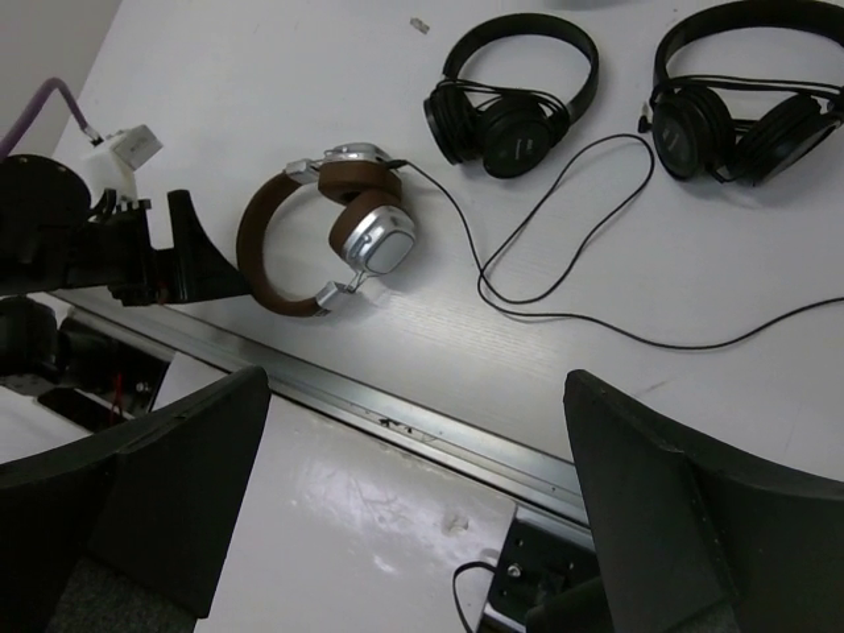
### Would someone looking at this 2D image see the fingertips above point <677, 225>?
No.

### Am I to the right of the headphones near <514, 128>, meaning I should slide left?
No

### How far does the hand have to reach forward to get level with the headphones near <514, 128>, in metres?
Around 0.31m forward.

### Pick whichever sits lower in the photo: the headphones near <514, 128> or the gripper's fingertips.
In the photo, the gripper's fingertips appear lower than the headphones near <514, 128>.

